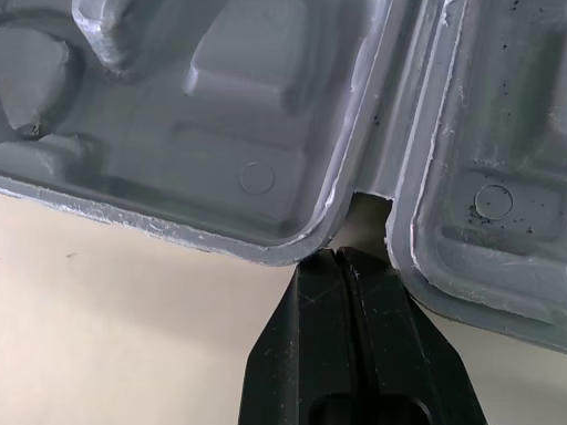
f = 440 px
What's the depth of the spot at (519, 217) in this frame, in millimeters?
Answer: About 86mm.
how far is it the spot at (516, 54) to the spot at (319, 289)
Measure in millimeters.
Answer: About 70mm.
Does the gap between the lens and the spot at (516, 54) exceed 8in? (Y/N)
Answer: N.
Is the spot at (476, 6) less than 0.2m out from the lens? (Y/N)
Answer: Y.
